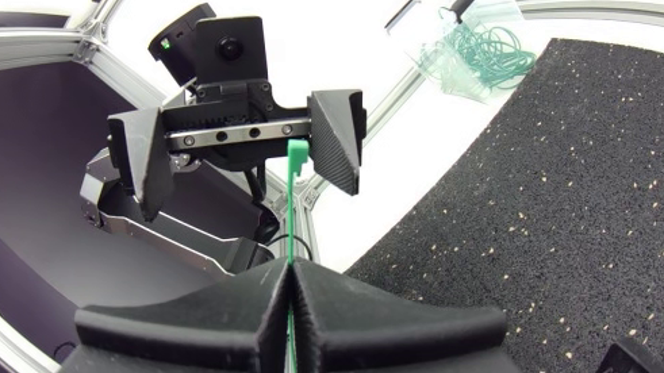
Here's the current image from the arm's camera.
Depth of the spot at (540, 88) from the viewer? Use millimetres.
359 mm from the camera.
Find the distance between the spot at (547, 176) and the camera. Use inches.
It's 11.2 in away.
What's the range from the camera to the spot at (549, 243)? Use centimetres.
The depth is 24.0 cm.
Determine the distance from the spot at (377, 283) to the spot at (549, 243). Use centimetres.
My estimate is 23.6 cm.
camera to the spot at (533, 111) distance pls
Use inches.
Depth: 13.8 in.
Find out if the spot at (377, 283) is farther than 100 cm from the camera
No.
